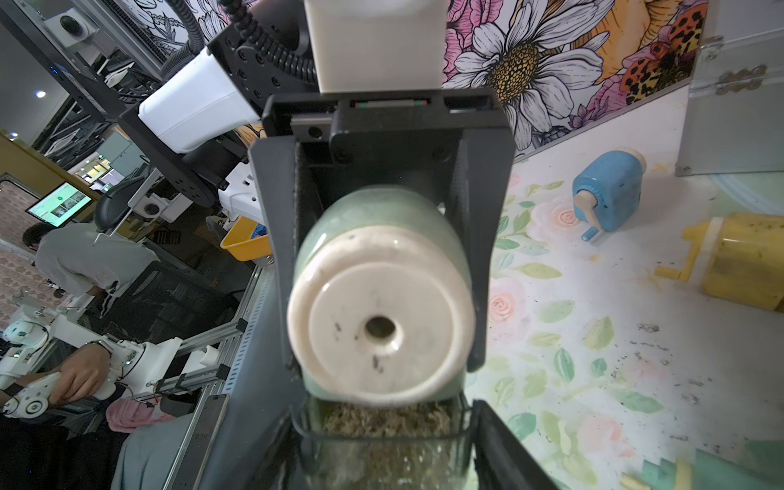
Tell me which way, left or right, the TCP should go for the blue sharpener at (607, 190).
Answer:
Right.
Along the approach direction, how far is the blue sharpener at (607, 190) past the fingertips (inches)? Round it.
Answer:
11 inches.
